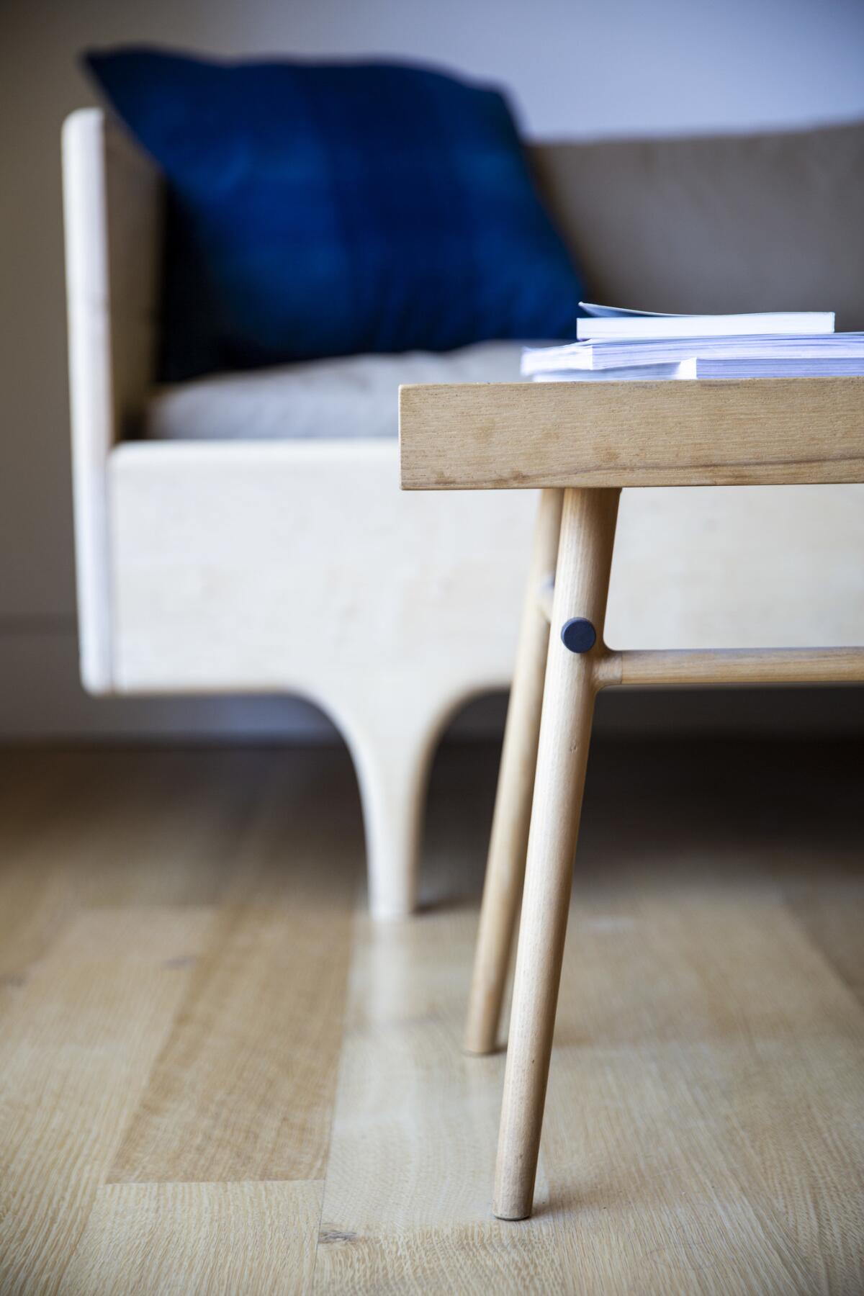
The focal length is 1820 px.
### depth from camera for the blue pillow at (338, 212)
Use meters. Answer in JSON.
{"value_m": 1.616}

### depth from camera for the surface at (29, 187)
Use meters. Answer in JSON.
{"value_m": 1.962}

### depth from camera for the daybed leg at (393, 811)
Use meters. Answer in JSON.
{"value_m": 1.422}

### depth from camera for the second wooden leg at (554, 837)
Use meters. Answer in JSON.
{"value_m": 1.008}

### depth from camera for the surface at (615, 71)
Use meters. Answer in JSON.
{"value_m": 2.022}

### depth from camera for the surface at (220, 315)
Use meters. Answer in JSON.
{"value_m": 1.589}

